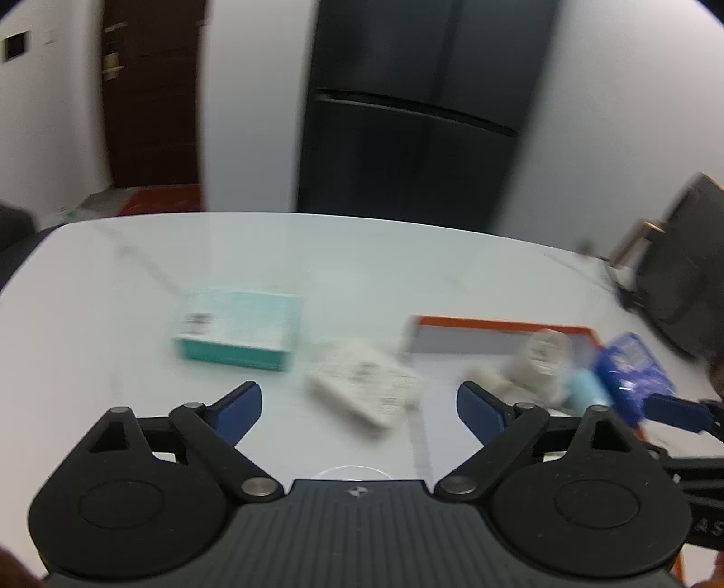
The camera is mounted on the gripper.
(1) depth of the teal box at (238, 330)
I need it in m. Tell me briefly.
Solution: The teal box at (238, 330) has a depth from the camera of 0.278 m.
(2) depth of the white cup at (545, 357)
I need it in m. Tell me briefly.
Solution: The white cup at (545, 357) has a depth from the camera of 0.297 m.
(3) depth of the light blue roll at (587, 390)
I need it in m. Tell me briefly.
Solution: The light blue roll at (587, 390) has a depth from the camera of 0.276 m.
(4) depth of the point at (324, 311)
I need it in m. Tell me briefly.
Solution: The point at (324, 311) has a depth from the camera of 0.355 m.
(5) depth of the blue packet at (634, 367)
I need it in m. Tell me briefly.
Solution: The blue packet at (634, 367) has a depth from the camera of 0.252 m.
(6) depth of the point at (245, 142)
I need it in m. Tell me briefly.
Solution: The point at (245, 142) has a depth from the camera of 1.021 m.
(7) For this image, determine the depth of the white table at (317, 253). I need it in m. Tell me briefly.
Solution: From where the picture was taken, the white table at (317, 253) is about 0.429 m away.
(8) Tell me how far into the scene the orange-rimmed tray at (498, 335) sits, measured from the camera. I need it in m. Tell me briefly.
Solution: From the lens, the orange-rimmed tray at (498, 335) is about 0.327 m away.
